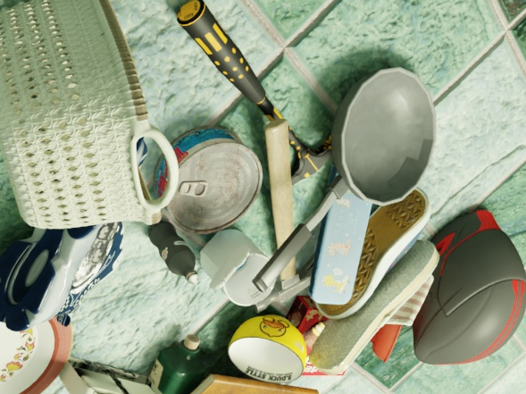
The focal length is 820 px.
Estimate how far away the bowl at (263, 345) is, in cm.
123.0
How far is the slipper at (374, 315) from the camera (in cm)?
124.2
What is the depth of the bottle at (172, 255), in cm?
102.0
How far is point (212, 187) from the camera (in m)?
1.00
